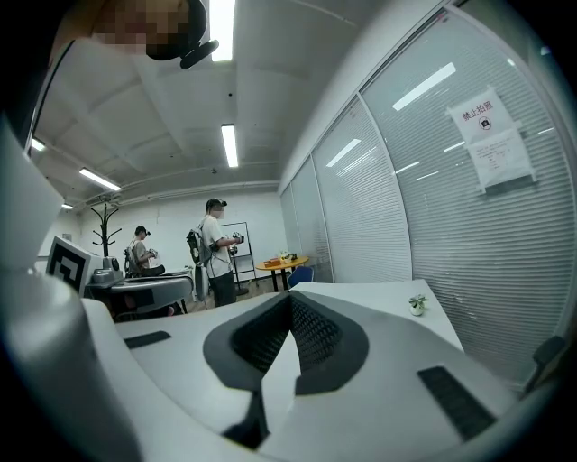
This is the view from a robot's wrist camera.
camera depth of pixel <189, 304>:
2645 mm.
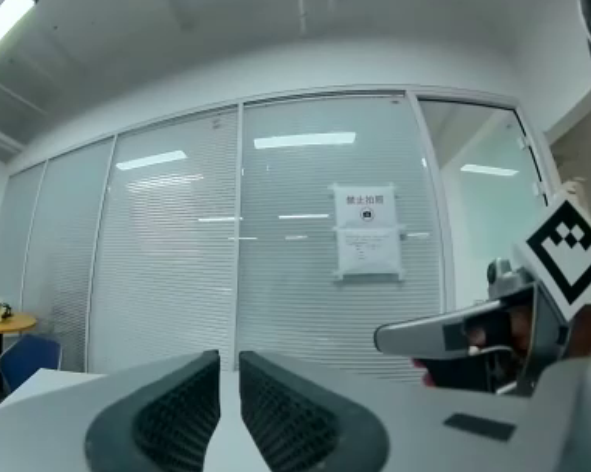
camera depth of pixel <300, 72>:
1510 mm.
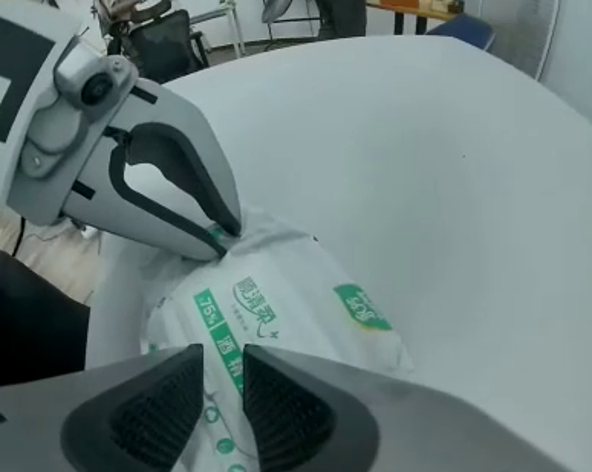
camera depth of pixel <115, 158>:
106 mm.
